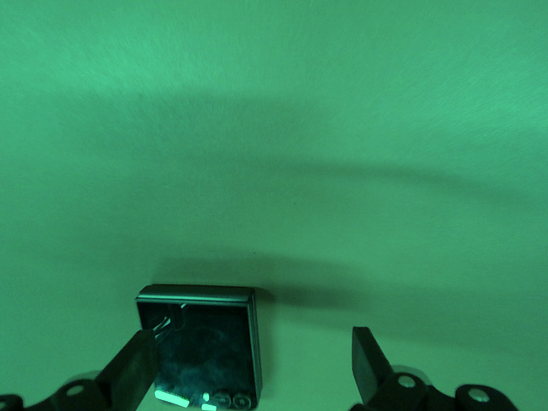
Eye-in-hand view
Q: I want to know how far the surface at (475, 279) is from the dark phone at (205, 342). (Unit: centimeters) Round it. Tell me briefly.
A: 16 cm
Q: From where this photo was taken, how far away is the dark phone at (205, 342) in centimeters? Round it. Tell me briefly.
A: 20 cm.
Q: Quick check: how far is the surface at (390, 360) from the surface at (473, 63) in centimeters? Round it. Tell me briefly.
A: ~17 cm
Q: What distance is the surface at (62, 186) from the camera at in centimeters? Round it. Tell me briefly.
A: 20 cm.
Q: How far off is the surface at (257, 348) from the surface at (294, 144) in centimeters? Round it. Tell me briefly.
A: Estimated: 13 cm.
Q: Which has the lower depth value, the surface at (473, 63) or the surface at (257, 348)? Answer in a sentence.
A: That would be the surface at (473, 63).
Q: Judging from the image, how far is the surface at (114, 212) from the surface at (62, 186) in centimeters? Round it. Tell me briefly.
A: Just about 4 cm.
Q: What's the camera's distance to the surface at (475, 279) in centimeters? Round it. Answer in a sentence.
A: The surface at (475, 279) sits about 18 cm away.
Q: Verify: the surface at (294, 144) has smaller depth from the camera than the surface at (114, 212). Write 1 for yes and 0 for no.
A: 1
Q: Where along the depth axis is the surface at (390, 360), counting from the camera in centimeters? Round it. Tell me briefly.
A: Roughly 20 cm.
